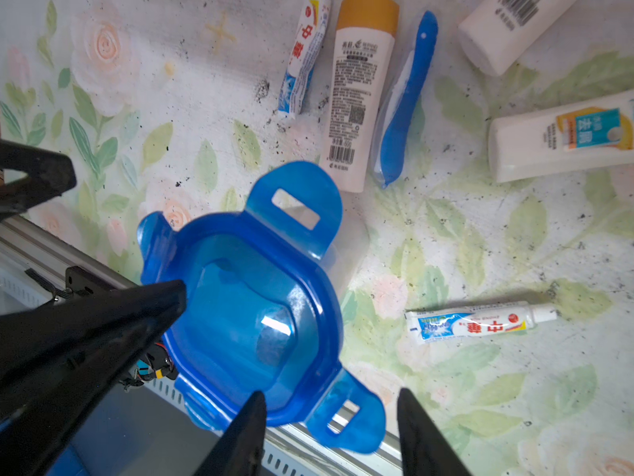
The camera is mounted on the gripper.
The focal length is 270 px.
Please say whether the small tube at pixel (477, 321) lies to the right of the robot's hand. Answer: Yes
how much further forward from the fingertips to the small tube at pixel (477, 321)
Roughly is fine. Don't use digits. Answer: Ten centimetres
